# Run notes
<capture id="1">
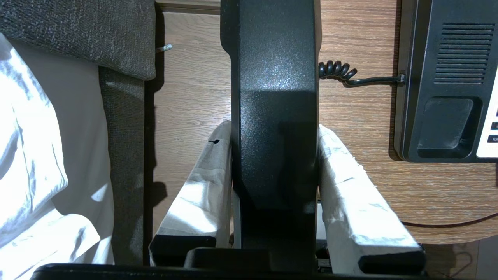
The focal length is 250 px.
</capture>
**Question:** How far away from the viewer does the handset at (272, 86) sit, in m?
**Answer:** About 0.089 m

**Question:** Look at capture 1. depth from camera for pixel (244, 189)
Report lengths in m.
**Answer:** About 0.090 m

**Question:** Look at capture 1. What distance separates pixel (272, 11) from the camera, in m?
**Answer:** About 0.087 m

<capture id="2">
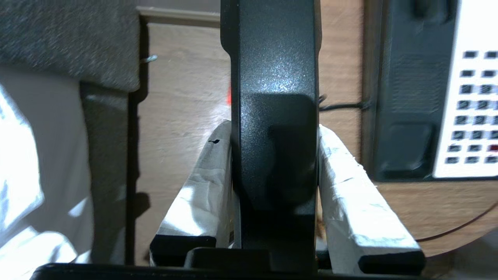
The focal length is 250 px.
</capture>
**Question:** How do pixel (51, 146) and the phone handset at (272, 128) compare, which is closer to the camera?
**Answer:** The phone handset at (272, 128)

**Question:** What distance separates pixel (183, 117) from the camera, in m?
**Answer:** About 0.870 m

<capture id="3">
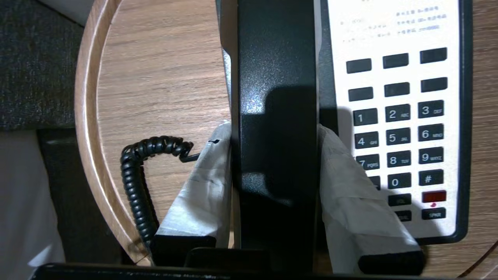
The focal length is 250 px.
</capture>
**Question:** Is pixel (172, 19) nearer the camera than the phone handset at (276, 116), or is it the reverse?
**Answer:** The phone handset at (276, 116)

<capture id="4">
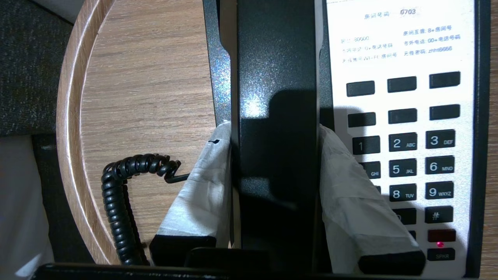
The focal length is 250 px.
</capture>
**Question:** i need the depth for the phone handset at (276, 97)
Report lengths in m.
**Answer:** About 0.110 m

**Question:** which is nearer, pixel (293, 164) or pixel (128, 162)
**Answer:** Pixel (293, 164)

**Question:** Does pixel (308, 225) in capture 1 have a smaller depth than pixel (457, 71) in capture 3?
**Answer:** Yes

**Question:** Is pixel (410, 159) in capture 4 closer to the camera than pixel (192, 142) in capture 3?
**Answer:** Yes

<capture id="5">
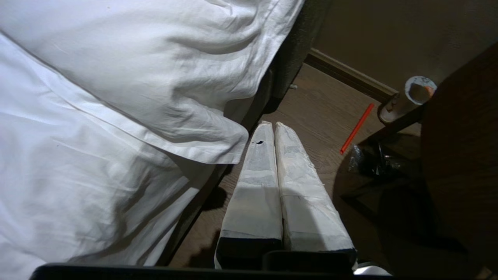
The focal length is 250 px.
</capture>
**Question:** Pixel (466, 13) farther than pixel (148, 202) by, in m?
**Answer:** About 0.205 m

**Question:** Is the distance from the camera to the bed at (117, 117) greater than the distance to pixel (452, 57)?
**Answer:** No

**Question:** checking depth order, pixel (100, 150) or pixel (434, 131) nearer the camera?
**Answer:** Pixel (100, 150)

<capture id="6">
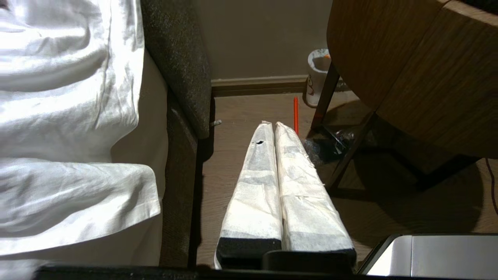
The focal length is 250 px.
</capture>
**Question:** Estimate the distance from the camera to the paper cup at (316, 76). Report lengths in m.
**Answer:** About 0.767 m

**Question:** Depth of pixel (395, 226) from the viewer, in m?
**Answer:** About 0.699 m

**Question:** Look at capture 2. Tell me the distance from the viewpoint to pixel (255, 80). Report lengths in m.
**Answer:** About 0.087 m

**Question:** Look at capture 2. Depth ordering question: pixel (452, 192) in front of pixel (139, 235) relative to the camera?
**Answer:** Yes

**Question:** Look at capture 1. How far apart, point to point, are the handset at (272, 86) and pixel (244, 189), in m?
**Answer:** About 0.038 m

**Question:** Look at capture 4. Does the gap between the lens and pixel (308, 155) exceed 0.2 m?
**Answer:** No

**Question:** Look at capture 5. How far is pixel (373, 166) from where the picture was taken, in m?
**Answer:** About 0.868 m

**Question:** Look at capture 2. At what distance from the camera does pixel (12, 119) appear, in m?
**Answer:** About 0.292 m

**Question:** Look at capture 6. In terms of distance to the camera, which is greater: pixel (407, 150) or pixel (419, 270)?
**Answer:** Pixel (407, 150)

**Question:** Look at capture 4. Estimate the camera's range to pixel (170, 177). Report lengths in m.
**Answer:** About 0.200 m

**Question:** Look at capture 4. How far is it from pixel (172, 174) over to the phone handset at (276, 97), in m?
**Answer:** About 0.125 m

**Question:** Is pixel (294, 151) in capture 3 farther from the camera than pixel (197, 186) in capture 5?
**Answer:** No

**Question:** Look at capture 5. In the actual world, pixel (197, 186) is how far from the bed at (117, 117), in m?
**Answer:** About 0.242 m

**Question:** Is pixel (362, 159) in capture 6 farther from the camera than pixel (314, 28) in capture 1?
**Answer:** Yes

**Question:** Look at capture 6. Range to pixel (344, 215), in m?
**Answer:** About 0.719 m

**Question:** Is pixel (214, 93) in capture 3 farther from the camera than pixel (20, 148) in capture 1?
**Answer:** No

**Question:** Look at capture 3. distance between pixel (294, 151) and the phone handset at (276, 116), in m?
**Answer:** About 0.018 m

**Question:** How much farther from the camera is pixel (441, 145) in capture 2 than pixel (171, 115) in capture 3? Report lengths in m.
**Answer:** 0.044 m

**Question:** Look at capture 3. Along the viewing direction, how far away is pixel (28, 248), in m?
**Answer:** About 0.453 m

